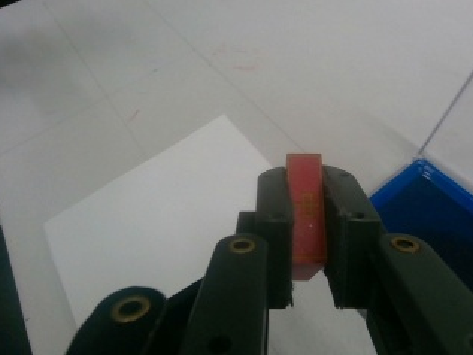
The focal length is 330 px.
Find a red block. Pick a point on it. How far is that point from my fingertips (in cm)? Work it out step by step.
Where the fingertips would meet: pixel (299, 194), depth: about 11.2 cm
Red block: pixel (306, 214), depth: about 9.2 cm
Ahead = object depth - fingertip depth = 9.2 - 11.2 = -2.0 cm
Right of the fingertips: about 0.0 cm
Down from the fingertips: about 0.4 cm
Total distance = sqrt(ahead^2 + right^2 + down^2) = sqrt((-2.0)^2 + 0.0^2 + 0.4^2) = 2.0 cm
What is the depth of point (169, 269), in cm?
19.3
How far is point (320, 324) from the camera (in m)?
0.168
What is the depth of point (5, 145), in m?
0.268
